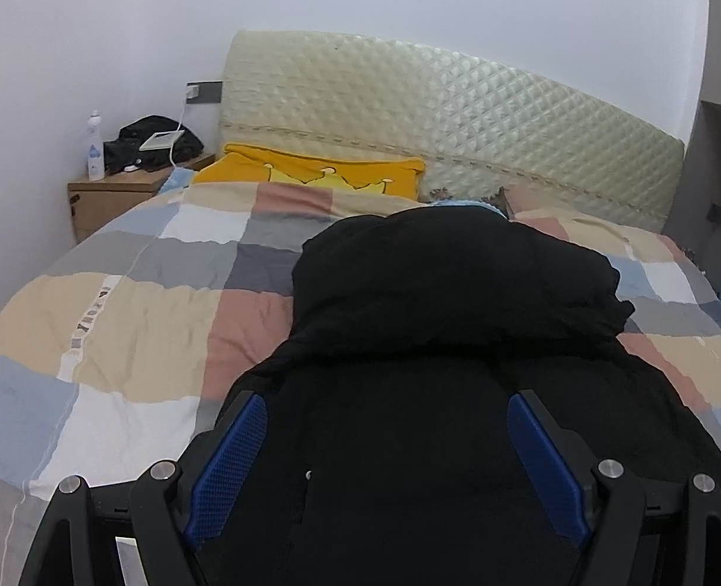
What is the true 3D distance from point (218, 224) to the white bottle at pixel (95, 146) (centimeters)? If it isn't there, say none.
63.7 centimeters
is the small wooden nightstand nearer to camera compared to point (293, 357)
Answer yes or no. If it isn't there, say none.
no
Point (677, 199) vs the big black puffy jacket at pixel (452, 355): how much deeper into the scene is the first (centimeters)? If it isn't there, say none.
65.3 centimeters
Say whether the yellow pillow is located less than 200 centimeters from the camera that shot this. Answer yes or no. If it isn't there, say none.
yes
